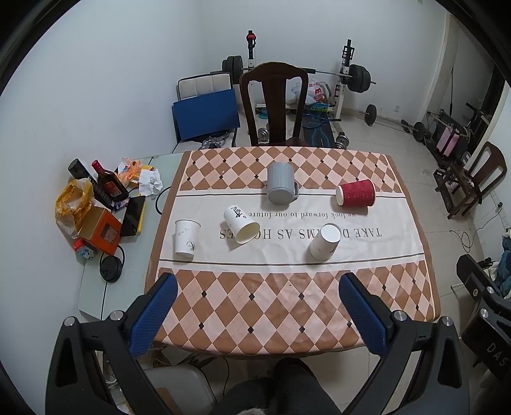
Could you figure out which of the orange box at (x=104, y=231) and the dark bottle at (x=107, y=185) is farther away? The dark bottle
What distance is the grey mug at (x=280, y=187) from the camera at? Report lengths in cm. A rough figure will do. About 56 cm
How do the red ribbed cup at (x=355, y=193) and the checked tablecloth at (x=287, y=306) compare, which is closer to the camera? The checked tablecloth
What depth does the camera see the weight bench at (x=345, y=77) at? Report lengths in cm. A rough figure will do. About 161 cm
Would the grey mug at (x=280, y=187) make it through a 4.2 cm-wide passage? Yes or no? No
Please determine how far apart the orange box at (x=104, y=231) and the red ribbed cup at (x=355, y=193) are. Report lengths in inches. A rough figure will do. About 32 in
